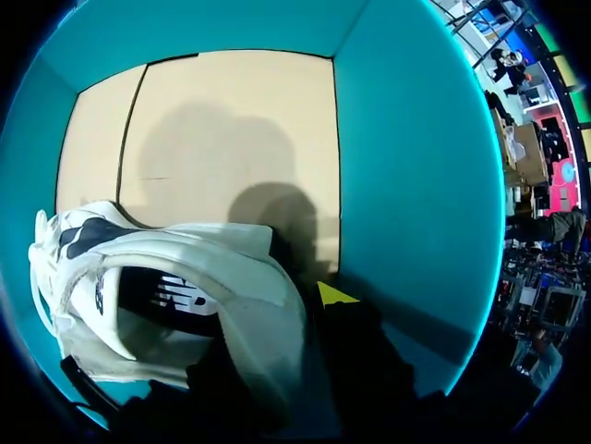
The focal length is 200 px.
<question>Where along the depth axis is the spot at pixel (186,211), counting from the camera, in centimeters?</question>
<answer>14cm</answer>
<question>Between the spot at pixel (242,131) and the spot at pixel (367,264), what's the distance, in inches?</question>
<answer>5in</answer>
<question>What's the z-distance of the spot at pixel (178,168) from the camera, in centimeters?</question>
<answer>14cm</answer>
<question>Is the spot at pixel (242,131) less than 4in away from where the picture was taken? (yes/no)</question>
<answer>no</answer>
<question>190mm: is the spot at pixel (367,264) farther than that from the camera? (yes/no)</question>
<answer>no</answer>
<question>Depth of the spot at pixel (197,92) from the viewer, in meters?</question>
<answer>0.14m</answer>
